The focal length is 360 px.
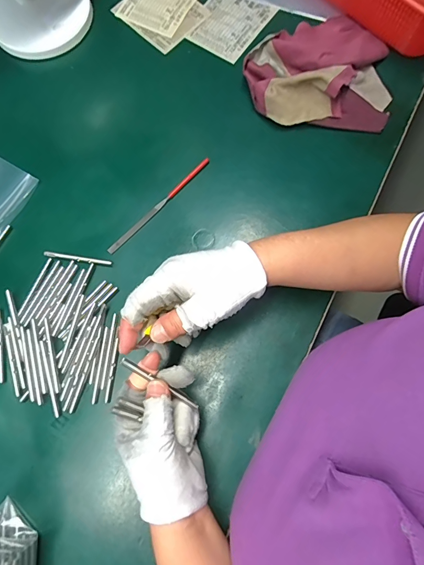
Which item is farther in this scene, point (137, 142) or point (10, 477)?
point (137, 142)

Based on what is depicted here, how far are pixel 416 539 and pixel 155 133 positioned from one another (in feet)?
1.462

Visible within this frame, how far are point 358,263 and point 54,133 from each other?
0.383 metres

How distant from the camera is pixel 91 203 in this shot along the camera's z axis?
42.2 cm

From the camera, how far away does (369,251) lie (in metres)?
0.341

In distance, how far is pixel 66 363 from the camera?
36.7 centimetres

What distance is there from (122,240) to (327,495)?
0.311 metres

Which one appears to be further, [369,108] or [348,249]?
[369,108]

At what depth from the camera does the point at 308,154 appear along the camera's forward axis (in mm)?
430

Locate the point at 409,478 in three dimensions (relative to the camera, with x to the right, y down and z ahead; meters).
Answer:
(0.116, 0.115, 0.214)

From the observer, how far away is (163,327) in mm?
291

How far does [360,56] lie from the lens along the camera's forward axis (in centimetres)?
44.2

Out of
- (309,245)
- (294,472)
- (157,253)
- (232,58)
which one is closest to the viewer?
(294,472)

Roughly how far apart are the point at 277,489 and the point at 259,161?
33.8 centimetres

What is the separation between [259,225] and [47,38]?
0.372m

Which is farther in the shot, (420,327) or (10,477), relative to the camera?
(10,477)

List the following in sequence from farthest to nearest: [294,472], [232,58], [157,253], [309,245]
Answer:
[232,58], [157,253], [309,245], [294,472]

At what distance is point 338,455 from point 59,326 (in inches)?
11.33

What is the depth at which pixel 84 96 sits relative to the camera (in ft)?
1.521

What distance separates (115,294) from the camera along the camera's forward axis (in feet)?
1.281

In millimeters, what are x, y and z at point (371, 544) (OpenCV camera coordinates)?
(90, 148, 204)

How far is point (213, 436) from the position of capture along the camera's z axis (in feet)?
1.157

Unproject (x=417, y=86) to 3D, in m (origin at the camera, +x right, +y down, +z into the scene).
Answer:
(0.251, -0.239, 0.454)
